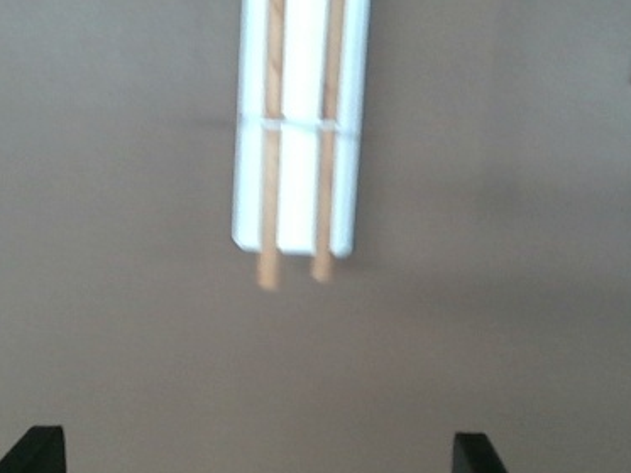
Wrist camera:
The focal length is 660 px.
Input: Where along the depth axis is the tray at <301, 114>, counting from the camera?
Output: approx. 54.4 centimeters
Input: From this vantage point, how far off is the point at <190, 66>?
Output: approx. 57.9 centimeters
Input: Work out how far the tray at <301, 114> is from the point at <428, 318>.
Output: approx. 23.0 centimeters
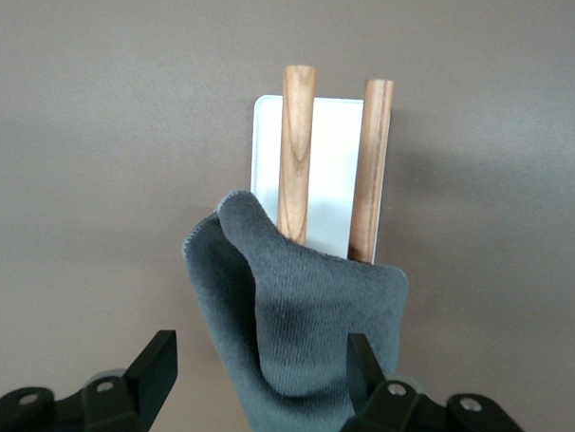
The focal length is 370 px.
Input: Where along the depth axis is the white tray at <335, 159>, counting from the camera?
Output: approx. 29.5 centimeters
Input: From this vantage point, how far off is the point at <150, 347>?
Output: approx. 13.6 centimeters
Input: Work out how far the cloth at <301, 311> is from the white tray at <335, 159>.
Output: approx. 15.3 centimeters
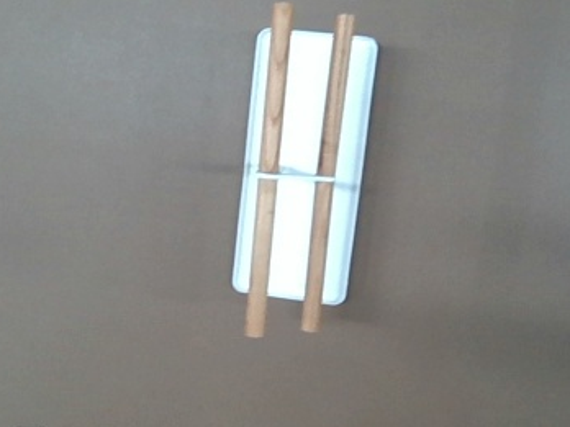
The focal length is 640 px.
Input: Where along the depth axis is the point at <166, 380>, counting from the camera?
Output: approx. 61.8 centimeters
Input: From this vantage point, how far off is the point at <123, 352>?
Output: approx. 61.9 centimeters
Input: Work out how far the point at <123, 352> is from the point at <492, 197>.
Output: approx. 37.9 centimeters
